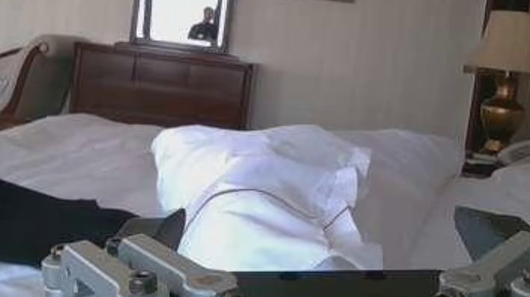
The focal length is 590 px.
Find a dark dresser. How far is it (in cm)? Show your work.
Position in the image: (125, 83)
Edges: (73, 77), (249, 97)
Size in the image = √((249 − 73)² + (97 − 77)²) = 177 px
Real size ≈ 112.8 cm
Depth = focal length × real size / size in the image = 590 × 112.8 / 177 = 376.0 cm
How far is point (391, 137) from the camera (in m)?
1.549
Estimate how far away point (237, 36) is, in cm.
418.7
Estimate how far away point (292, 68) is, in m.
4.192
